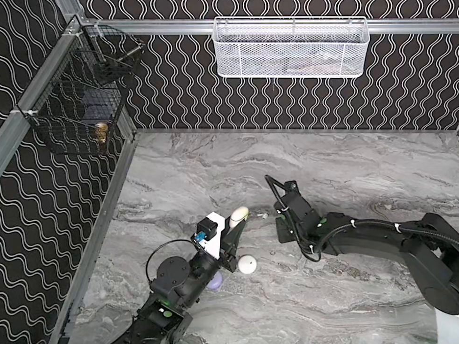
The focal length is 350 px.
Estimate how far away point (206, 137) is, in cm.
121.2
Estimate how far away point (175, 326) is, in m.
0.622
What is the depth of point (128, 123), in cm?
122.1
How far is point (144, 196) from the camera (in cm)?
105.8
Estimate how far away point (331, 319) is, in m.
0.841
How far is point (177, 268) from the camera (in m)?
0.611
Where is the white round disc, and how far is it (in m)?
(247, 264), 0.904 m
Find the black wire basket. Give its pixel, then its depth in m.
(83, 95), 0.924 m
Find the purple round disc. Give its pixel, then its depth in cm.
(216, 282), 87.8 cm
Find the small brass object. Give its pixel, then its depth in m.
(101, 127), 0.838 m
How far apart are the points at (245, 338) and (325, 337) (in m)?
0.186
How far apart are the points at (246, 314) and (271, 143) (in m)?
0.560
